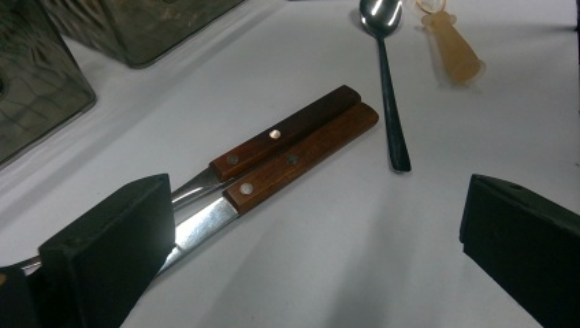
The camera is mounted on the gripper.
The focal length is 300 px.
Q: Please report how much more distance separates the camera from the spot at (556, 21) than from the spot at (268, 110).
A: Roughly 0.082 m
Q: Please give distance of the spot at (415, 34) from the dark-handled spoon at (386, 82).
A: Roughly 0.075 m
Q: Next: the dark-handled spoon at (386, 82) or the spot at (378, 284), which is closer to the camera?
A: The spot at (378, 284)
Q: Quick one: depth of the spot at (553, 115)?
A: Roughly 0.190 m
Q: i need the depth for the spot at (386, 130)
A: Roughly 0.176 m
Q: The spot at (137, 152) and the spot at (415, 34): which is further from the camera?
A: The spot at (415, 34)
